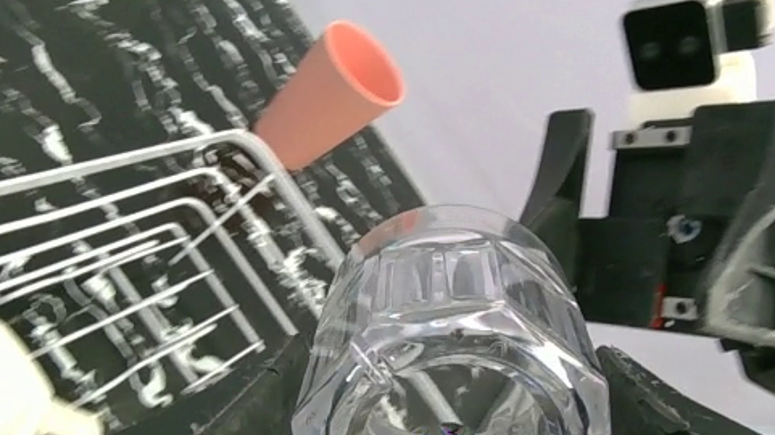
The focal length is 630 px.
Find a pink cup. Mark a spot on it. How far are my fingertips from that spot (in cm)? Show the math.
Where the fingertips would meet: at (458, 359), depth: about 14.9 cm
Pink cup: at (347, 79), depth: about 50.9 cm
Forward = object depth - fingertip depth = 50.9 - 14.9 = 36.0 cm
Right of the fingertips: about -9.5 cm
Down from the fingertips: about -18.1 cm
Straight-line distance = sqrt(forward^2 + right^2 + down^2) = sqrt(36.0^2 + (-9.5)^2 + (-18.1)^2) = 41.4 cm
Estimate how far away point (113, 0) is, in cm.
52.9
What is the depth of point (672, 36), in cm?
28.2
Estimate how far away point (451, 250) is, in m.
0.158
